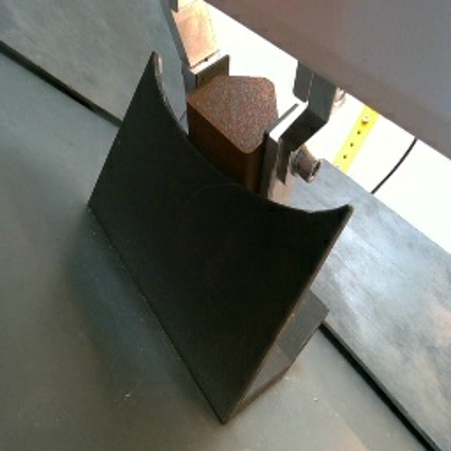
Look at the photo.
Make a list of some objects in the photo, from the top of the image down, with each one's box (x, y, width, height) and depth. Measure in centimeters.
- black metal bracket: [90, 53, 261, 368], 11.0 cm
- black metal bracket: [261, 62, 75, 134], 10.9 cm
- yellow perforated strip: [333, 106, 46, 67], 48.1 cm

